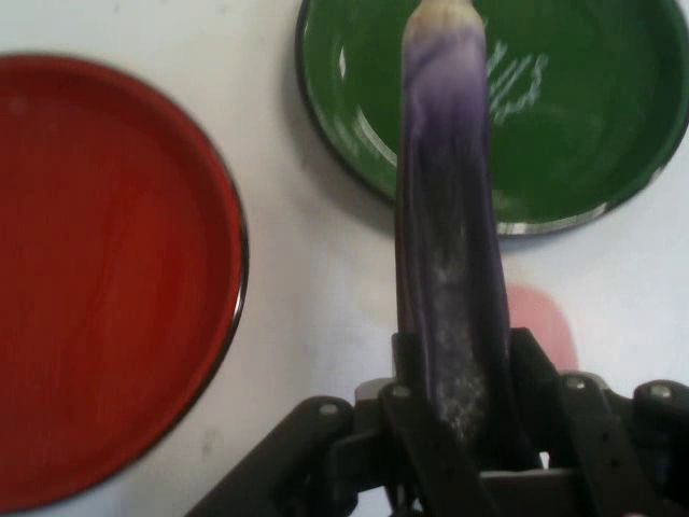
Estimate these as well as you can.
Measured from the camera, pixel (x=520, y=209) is 14.0in away.
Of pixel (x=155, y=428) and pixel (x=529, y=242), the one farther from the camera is pixel (x=529, y=242).
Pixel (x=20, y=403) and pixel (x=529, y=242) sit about 11.2in from each other.
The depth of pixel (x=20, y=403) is 13.2in.
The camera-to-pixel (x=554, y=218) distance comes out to 13.5in.
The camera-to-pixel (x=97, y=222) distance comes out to 14.2in.
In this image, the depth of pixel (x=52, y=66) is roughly 14.3in.
